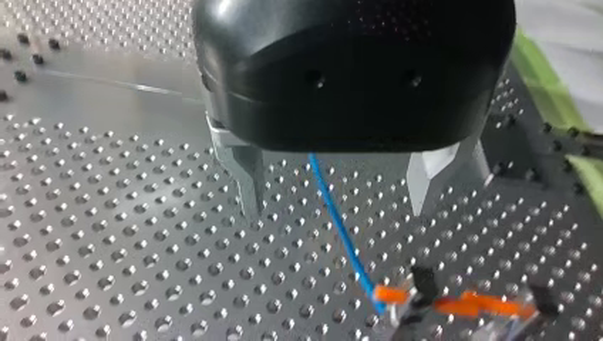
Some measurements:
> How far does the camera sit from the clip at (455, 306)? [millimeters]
93 millimeters
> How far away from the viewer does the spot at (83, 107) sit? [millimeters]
365 millimeters
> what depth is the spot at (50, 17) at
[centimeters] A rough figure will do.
46 centimeters
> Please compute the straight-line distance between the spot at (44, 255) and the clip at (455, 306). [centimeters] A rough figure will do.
26 centimeters
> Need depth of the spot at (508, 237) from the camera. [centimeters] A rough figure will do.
33 centimeters
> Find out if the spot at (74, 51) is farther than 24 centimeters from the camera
yes
